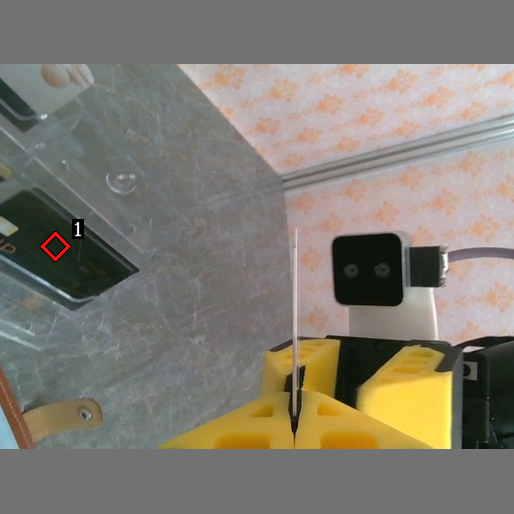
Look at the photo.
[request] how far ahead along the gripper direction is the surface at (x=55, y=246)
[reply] Roughly 5.4 inches ahead of the tips.
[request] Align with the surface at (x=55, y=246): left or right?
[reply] I'm going with left.
